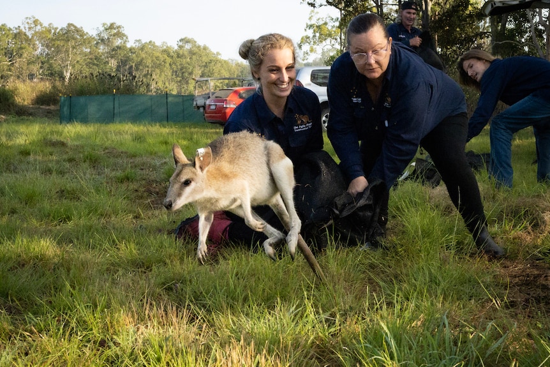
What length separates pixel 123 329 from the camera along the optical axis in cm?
255

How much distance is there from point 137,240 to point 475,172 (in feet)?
14.4

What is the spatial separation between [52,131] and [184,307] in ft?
31.2

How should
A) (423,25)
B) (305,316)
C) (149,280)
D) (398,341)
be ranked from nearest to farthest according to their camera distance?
1. (398,341)
2. (305,316)
3. (149,280)
4. (423,25)

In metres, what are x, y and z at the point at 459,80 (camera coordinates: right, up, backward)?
(2.42, 1.36, -6.32)

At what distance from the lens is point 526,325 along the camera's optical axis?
2.64 metres

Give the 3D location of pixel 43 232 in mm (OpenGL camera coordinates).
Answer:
(-2122, -449, -4395)

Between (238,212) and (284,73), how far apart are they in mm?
1100

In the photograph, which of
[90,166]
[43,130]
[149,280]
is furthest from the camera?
[43,130]

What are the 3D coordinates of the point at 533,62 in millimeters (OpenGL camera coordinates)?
(2990, 1393, -5551)

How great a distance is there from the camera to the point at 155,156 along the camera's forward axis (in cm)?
873

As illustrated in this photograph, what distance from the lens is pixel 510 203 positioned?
4.72 metres

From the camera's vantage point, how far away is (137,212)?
536 cm

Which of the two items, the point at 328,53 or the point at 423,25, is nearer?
the point at 423,25

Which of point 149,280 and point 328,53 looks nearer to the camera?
point 149,280

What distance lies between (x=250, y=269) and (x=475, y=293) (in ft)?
4.90

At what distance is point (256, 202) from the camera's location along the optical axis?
2.89m

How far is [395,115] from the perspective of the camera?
3461mm

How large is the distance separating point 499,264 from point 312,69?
11091 mm

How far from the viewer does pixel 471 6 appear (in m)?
18.2

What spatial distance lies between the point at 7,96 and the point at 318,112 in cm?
2380

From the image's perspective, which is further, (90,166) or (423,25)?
(423,25)

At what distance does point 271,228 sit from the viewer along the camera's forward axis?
116 inches
